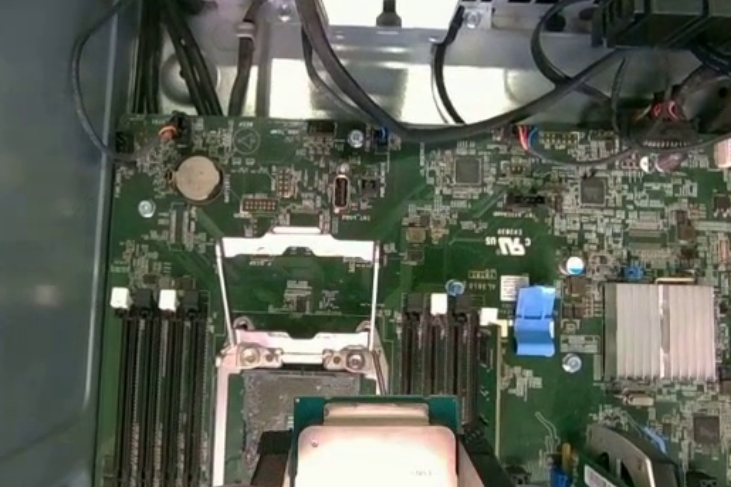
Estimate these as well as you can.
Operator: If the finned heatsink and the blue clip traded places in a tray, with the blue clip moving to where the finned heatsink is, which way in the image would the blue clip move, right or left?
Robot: right
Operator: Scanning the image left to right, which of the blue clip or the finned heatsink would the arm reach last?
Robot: the finned heatsink
